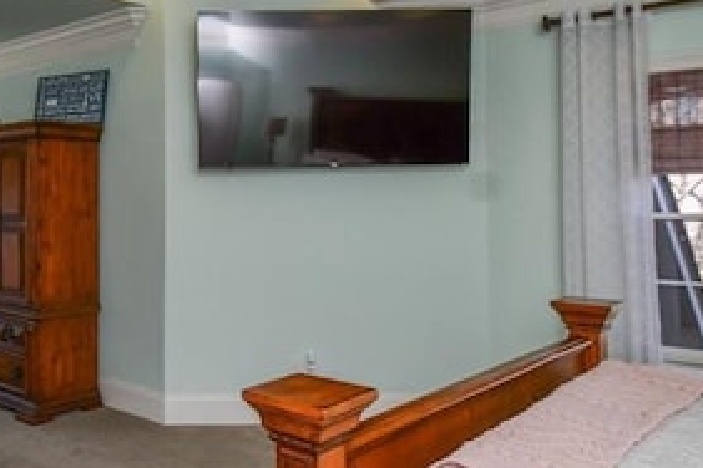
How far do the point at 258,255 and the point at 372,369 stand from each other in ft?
3.00

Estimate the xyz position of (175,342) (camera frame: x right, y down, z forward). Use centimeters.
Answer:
(-103, 62, 431)

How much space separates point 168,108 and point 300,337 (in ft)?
5.01

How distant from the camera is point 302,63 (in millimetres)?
3993

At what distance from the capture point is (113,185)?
456 cm

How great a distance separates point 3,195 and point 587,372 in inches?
136

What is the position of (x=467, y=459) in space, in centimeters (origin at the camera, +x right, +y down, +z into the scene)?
(25, 51, 190)

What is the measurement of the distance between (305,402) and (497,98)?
10.2 feet

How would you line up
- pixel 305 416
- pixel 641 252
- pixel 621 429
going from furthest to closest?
pixel 641 252, pixel 621 429, pixel 305 416

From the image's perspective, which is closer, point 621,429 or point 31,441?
point 621,429

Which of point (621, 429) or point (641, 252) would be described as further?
point (641, 252)

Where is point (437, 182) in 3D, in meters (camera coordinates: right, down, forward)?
(0.46, -0.30, 4.42)

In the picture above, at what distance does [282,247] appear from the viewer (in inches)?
171

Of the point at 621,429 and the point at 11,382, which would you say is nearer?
the point at 621,429

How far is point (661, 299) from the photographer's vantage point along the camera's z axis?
4.13 m

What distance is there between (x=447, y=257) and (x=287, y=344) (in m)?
1.03

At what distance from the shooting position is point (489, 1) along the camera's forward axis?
429 cm

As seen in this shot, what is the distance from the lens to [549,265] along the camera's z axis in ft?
14.1

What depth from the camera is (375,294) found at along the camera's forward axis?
4.43 metres

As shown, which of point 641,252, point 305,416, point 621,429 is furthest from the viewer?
point 641,252

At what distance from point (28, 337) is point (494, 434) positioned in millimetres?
3201

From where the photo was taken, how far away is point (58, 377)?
4.41 m

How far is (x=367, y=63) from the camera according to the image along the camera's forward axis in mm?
4026
